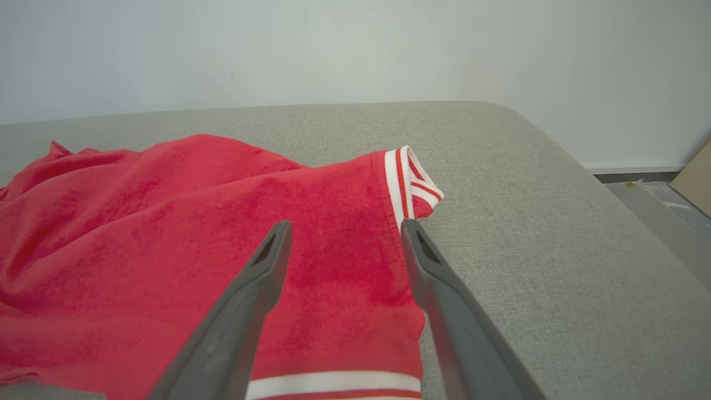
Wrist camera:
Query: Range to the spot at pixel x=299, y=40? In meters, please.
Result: 0.509 meters.
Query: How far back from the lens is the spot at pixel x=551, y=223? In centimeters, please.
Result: 24.2 centimeters.
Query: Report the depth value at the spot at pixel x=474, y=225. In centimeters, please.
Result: 23.5 centimeters.
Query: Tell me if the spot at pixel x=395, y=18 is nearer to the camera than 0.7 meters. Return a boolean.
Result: True
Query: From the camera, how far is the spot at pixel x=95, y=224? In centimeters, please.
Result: 20.2 centimeters.
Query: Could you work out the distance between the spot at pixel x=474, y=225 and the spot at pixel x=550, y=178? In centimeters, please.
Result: 13.3 centimeters.
